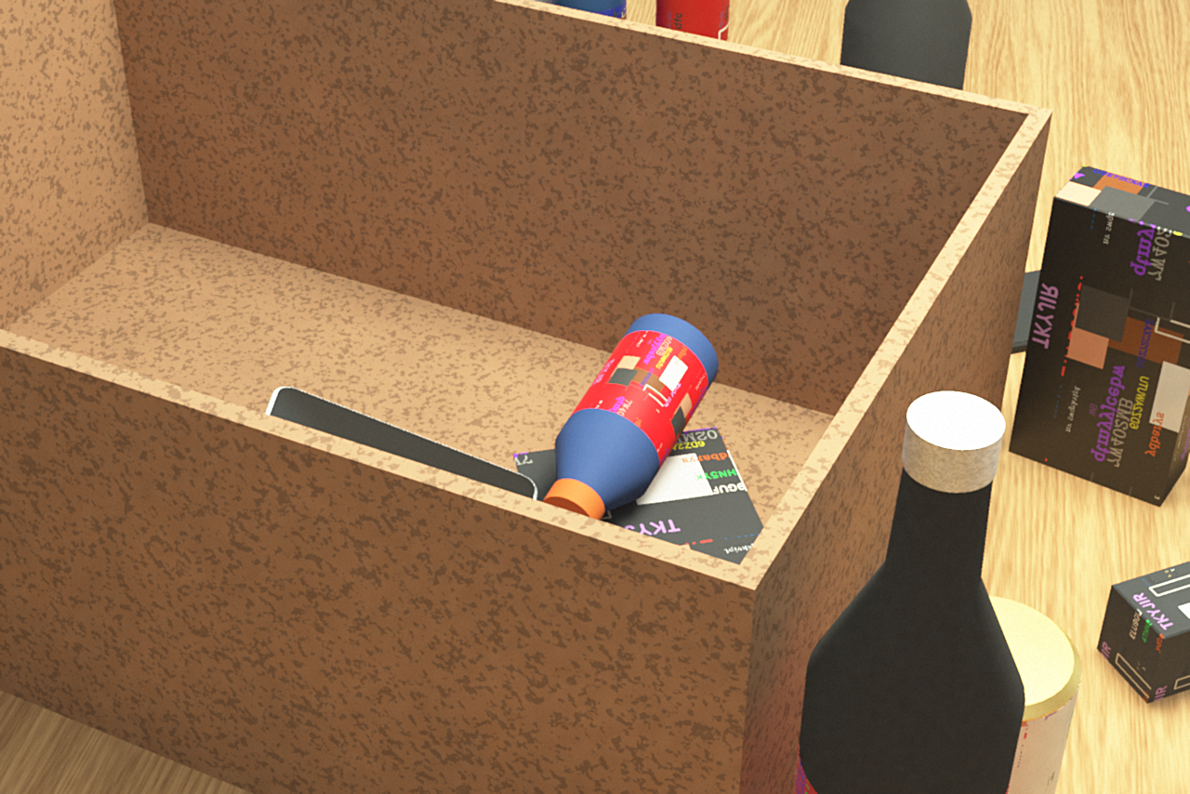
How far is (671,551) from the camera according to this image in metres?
0.64

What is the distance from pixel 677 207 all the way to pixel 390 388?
20.5 centimetres

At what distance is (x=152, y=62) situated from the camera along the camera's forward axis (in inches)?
45.68

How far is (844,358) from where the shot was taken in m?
1.04

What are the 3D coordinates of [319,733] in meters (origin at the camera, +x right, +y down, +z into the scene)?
(-0.119, 0.145, 0.784)

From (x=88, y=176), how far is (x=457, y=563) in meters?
0.59

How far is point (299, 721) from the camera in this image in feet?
2.58

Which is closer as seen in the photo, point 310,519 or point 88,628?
point 310,519

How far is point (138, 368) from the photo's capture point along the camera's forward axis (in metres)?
1.10

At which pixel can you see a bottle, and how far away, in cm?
(631,416), 93.9 cm

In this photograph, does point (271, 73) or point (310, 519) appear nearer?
point (310, 519)

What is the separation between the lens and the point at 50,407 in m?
0.74

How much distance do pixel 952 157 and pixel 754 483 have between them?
211mm

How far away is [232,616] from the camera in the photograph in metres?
0.77

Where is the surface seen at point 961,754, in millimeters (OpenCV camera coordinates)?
(122, 119, 604)

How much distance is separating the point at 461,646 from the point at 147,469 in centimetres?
15.0

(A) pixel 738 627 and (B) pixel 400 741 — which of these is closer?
(A) pixel 738 627

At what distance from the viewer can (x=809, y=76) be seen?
3.130 feet
